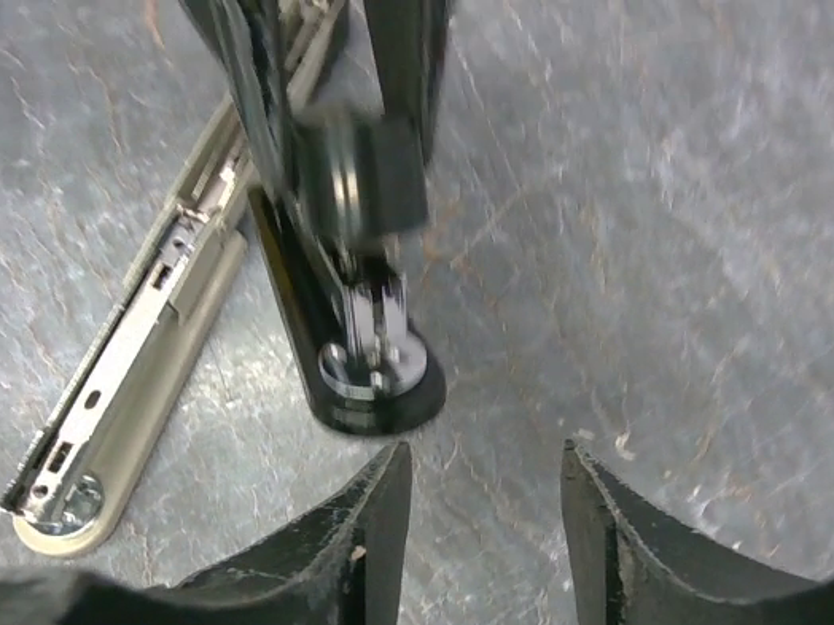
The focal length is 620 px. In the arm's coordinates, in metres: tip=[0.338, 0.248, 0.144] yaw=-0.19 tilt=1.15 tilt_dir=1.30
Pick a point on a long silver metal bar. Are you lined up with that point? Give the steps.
Long silver metal bar: pixel (67, 496)
Where the gripper would land, going straight down: (433, 499)
Gap right in the picture ≈ -0.139 m
Gap up in the picture ≈ -0.001 m
Picture right, in the arm's axes = (cos(yaw), sin(yaw)) = (cos(-0.19), sin(-0.19)) = (0.982, -0.189)
Picture up, in the arm's axes = (-sin(yaw), cos(yaw)) = (0.189, 0.982)
Move = gap right · picture right + gap up · picture up = -0.139 · (0.982, -0.189) + (-0.001) · (0.189, 0.982) = (-0.137, 0.025) m
Target = tip + move = (0.338, 0.248) + (-0.137, 0.025) = (0.201, 0.273) m
Length of the move = √((-0.137)² + 0.025²) = 0.139 m
Lined up (within 0.02 m)? 0.139 ≥ 0.02, so no
